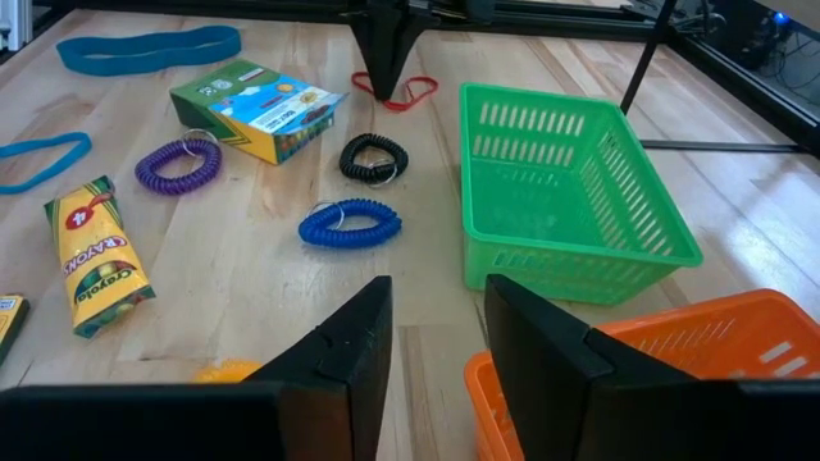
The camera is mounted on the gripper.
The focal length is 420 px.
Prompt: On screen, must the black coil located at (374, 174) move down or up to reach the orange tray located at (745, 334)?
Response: down

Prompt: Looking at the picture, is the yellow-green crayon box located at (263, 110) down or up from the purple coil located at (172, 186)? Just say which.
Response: up

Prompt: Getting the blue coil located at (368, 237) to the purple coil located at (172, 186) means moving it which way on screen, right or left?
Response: left

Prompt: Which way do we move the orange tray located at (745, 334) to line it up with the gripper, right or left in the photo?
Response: left

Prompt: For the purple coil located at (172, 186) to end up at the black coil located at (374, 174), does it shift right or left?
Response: right

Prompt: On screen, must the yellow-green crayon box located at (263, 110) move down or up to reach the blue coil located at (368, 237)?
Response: down

